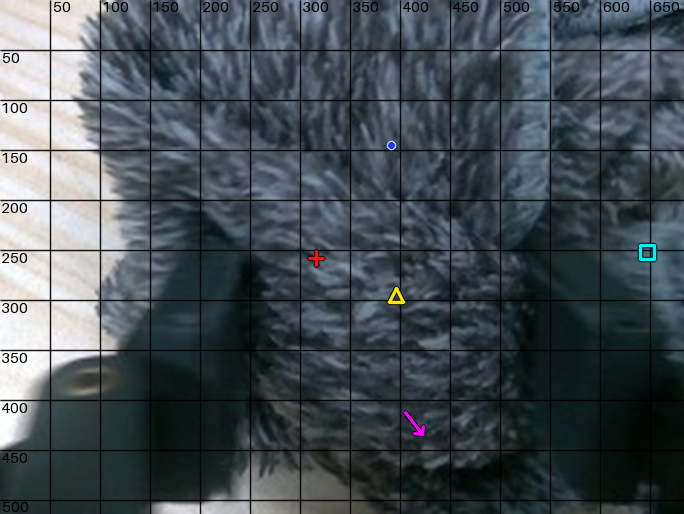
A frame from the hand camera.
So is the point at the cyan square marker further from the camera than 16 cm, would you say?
nope

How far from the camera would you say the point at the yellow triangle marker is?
approximately 8.2 cm

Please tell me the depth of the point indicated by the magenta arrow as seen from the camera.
approximately 8.4 cm

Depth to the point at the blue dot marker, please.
approximately 8.4 cm

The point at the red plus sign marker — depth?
approximately 8.3 cm

